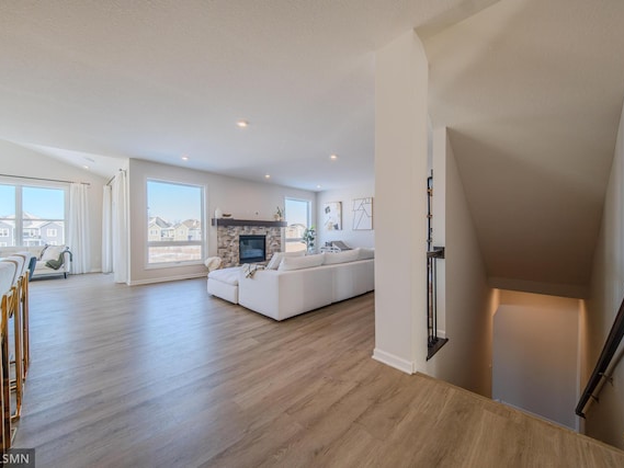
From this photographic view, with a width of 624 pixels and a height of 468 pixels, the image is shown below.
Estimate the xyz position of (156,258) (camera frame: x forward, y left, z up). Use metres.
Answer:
(5.46, 3.33, -0.51)

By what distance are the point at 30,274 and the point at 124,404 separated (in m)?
2.03

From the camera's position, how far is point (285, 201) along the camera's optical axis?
7.94 metres

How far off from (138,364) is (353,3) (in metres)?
3.01

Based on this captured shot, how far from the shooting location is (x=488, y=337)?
4.31 meters

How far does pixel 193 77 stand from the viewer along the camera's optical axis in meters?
2.36

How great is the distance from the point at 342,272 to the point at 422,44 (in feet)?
9.10

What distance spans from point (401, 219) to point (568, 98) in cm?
172

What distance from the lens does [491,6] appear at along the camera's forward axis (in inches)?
61.2

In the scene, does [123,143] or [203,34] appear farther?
[123,143]

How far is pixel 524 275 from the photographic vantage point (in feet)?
13.6

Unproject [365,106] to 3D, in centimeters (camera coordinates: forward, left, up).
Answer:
(288, -61, 145)

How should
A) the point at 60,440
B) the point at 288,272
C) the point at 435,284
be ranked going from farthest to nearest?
the point at 288,272 → the point at 435,284 → the point at 60,440

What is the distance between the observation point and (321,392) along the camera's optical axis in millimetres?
1668

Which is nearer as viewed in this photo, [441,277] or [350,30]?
[350,30]

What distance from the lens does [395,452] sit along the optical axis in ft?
3.98

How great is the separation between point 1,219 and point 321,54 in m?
7.91

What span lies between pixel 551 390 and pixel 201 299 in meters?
6.29

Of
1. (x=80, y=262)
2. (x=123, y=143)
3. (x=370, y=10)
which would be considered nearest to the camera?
(x=370, y=10)

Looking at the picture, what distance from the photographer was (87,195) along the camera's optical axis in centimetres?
662

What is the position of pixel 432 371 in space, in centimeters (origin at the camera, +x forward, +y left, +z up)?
(230, -110, -124)

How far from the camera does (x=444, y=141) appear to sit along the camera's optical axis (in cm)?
267

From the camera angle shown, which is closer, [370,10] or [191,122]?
[370,10]
